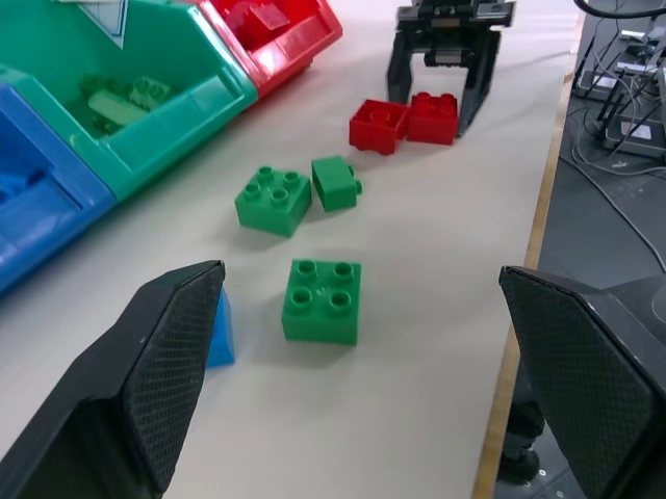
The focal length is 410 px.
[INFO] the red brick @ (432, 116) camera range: 26 centimetres.
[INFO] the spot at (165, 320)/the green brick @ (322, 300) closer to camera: The spot at (165, 320).
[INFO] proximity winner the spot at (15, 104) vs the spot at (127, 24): The spot at (15, 104).
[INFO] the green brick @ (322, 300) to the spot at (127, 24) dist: 27 centimetres.
